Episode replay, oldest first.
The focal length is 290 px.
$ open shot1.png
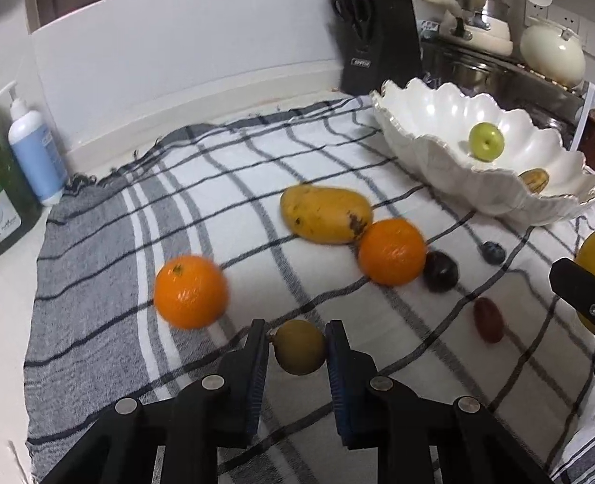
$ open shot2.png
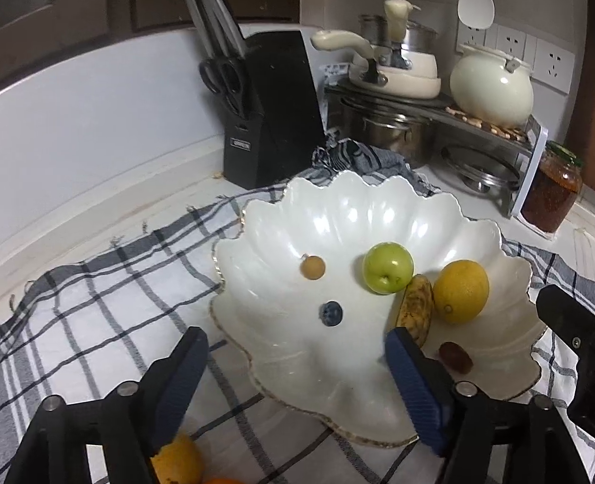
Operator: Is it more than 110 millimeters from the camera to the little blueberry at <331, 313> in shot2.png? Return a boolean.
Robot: true
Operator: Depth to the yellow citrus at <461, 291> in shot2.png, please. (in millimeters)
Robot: It's about 214 millimeters away.
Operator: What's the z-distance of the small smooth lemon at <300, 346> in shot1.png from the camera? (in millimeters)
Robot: I'd estimate 104 millimeters.
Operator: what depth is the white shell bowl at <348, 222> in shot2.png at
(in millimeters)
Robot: About 320 millimeters.
